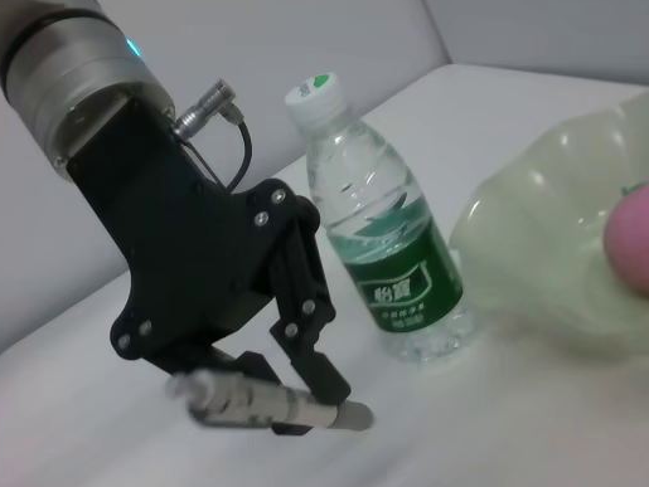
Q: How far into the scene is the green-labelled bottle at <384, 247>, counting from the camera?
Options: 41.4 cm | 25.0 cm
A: 41.4 cm
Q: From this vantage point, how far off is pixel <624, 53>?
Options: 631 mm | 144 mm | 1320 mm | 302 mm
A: 631 mm
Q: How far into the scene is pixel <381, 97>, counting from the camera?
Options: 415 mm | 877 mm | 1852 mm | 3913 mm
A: 877 mm
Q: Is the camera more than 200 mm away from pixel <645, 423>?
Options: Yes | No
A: Yes
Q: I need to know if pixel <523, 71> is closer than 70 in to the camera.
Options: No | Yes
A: Yes
